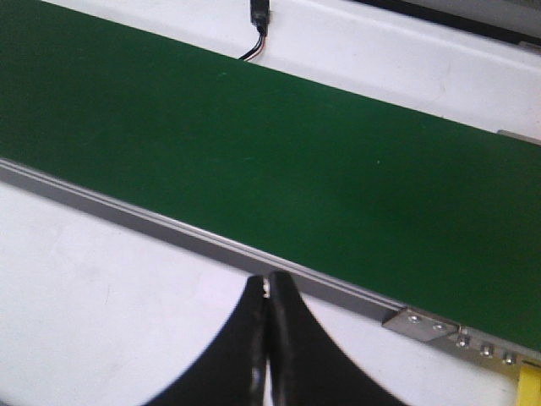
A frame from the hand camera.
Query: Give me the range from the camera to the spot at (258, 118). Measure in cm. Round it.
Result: 32
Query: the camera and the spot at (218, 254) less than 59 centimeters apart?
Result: yes
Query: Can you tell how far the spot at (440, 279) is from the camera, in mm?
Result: 265
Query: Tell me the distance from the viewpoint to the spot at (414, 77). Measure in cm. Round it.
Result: 42
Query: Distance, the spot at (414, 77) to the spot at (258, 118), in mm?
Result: 193
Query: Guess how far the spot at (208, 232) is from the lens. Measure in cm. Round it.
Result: 28
